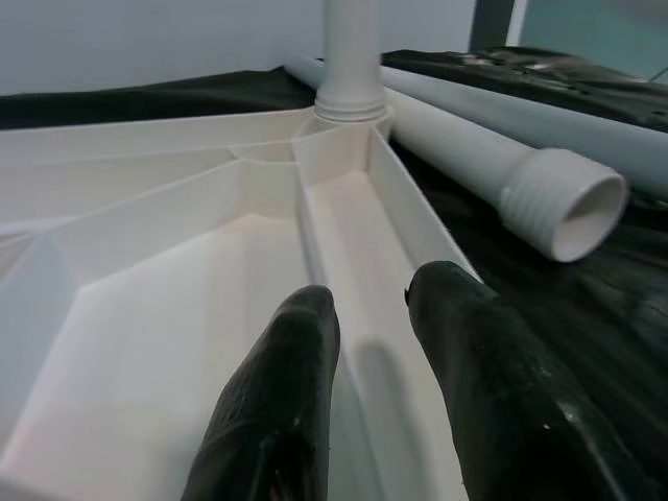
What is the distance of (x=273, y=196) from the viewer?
23.5 cm

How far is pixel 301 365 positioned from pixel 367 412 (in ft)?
0.255

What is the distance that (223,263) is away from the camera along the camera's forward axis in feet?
0.695

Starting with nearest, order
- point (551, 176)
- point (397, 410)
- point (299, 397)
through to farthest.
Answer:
point (299, 397)
point (397, 410)
point (551, 176)

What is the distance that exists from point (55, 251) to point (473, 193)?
0.717 ft

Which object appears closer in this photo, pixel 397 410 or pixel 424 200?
pixel 397 410

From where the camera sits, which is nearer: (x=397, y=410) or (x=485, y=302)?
(x=485, y=302)

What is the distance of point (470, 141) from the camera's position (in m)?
0.238

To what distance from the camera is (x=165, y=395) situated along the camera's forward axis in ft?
0.499

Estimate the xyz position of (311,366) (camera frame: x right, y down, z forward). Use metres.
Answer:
(-0.004, 0.018, 0.067)

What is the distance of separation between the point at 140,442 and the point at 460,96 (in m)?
0.289

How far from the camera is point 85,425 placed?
0.142 metres

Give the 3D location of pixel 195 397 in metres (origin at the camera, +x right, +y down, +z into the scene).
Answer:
(-0.051, 0.053, 0.152)

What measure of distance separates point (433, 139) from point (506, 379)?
0.721 ft

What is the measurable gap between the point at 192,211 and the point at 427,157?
146mm

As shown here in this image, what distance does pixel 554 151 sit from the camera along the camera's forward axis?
0.660 feet

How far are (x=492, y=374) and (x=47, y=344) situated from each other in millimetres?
174

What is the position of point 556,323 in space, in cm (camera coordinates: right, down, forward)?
(8.8, 3.0, 17.0)

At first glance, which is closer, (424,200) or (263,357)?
(263,357)

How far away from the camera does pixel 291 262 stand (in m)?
0.213

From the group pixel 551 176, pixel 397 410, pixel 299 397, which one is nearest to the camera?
pixel 299 397

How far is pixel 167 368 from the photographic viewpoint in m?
0.162

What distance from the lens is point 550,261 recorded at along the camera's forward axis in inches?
7.85
